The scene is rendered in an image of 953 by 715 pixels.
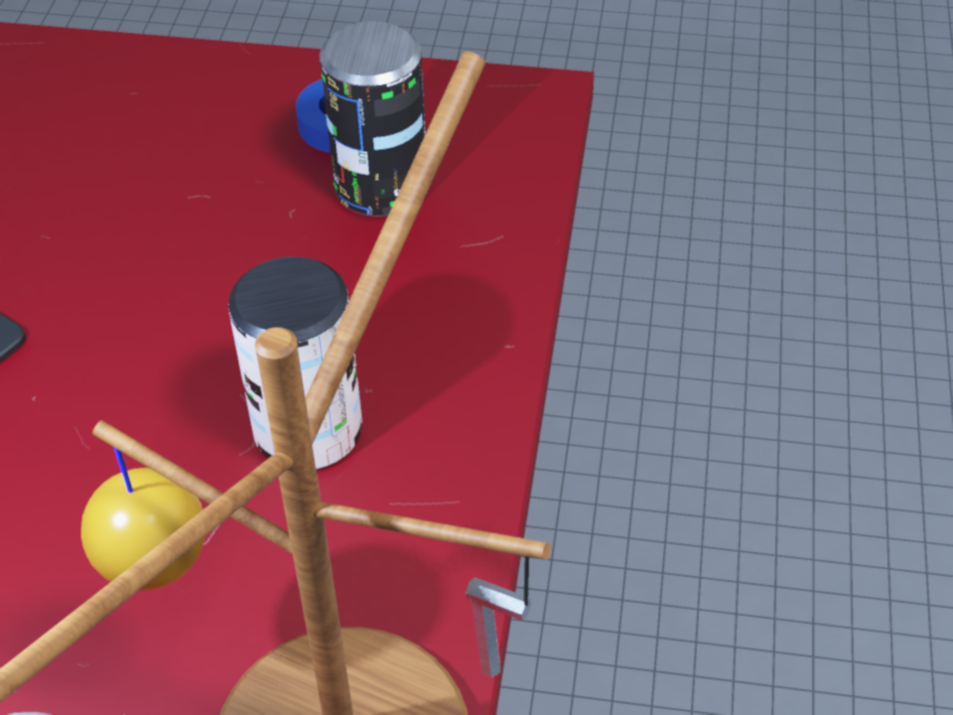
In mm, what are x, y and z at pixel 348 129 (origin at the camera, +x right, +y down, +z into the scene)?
(-84, -150, 986)

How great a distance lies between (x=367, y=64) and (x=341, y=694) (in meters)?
0.424

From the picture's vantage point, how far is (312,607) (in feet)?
2.174

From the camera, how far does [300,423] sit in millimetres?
569

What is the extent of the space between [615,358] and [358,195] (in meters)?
0.845

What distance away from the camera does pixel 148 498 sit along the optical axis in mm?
677

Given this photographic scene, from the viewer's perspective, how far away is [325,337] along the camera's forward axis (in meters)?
0.817

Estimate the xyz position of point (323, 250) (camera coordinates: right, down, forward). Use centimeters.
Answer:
(-10.5, -7.3, 102.3)

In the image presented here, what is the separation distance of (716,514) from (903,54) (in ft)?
2.973

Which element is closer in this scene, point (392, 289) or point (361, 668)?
point (361, 668)

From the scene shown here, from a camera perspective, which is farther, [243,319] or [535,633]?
[535,633]

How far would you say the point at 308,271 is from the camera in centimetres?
83.8

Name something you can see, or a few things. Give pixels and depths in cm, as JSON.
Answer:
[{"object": "can", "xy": [372, 112], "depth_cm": 97.0}]

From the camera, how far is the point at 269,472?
0.568m

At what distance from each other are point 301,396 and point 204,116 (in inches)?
23.92

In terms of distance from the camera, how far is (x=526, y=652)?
155.9cm

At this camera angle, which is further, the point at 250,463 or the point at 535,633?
the point at 535,633

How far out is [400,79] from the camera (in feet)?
3.148
